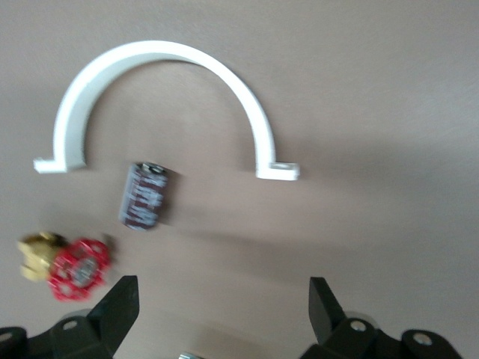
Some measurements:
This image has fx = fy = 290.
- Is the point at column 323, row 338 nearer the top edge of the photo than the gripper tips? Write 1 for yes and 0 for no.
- 0
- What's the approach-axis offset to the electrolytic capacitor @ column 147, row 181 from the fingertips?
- about 0.049 m
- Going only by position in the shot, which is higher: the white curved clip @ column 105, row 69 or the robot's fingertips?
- the white curved clip @ column 105, row 69
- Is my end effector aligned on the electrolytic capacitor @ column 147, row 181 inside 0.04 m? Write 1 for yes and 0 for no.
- 0
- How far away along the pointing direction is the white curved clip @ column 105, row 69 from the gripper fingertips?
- about 0.050 m
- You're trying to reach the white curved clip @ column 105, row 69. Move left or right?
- left
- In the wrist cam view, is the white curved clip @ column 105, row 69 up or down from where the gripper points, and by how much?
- up 0.138 m
